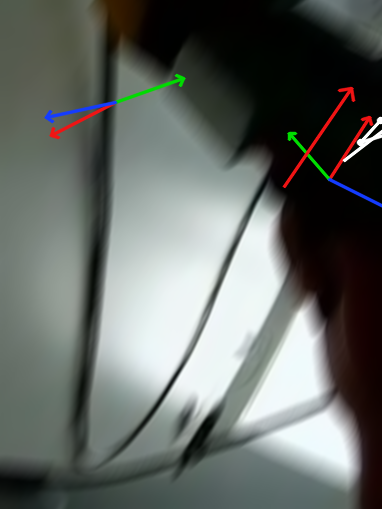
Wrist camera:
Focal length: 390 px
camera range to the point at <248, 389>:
95.0 inches
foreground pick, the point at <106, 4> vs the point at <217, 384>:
The point at <106, 4>
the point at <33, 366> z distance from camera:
8.7 inches
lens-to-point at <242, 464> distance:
82.4 inches
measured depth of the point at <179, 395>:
28.7 inches
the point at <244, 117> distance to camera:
3.6 inches
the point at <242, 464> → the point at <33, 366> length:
89.4 inches
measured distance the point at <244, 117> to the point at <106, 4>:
2.6 inches
